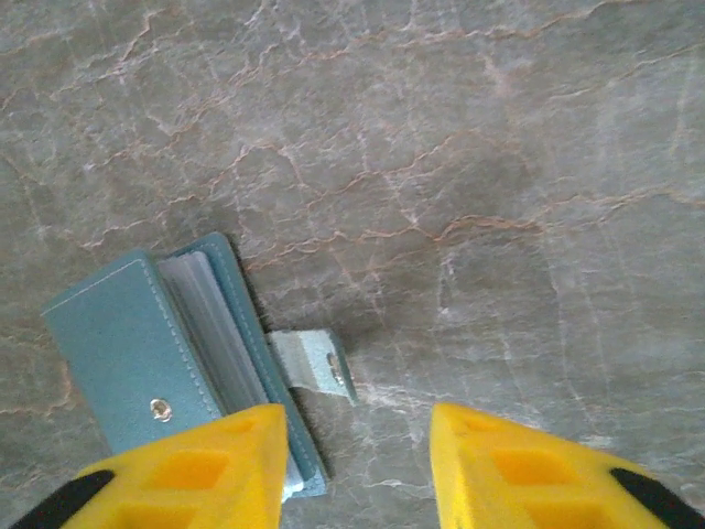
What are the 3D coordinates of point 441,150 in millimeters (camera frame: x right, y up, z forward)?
(26, 34, 131)

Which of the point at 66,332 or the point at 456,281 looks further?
the point at 66,332

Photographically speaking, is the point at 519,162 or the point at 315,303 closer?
the point at 519,162

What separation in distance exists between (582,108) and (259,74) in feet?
0.330

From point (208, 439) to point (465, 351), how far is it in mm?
89

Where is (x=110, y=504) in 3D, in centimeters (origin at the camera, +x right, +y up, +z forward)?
(-3.3, -3.3, 5.7)

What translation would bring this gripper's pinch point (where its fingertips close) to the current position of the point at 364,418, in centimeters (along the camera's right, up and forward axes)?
(0.2, -2.1, 6.1)

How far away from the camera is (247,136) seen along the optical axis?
0.149m

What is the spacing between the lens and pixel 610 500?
5.6 cm

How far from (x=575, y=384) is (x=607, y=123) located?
0.252 ft

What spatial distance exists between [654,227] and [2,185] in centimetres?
24.6

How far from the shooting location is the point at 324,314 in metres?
0.152

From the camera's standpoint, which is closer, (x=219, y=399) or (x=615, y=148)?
(x=615, y=148)

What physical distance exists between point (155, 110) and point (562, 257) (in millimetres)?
148

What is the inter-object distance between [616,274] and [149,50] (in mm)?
172

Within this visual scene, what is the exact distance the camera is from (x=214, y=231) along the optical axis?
0.518ft

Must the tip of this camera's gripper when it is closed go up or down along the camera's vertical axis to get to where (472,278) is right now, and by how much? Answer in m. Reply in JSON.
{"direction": "up", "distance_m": 0.030}

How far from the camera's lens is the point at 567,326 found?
13.0cm

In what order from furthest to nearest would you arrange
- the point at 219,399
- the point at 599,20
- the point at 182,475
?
the point at 219,399, the point at 599,20, the point at 182,475

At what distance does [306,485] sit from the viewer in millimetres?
160

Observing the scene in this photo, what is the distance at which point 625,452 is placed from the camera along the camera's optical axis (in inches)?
5.15

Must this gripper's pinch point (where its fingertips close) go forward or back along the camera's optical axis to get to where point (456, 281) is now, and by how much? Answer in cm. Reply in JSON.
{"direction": "forward", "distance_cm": 4.3}

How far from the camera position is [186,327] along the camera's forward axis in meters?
0.140

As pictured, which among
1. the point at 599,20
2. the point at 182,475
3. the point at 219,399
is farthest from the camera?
the point at 219,399

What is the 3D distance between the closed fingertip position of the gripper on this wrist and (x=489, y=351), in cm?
6.1

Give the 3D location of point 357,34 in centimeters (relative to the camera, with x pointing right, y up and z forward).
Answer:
(0.0, 7.0, 13.3)

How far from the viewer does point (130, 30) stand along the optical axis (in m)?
0.155
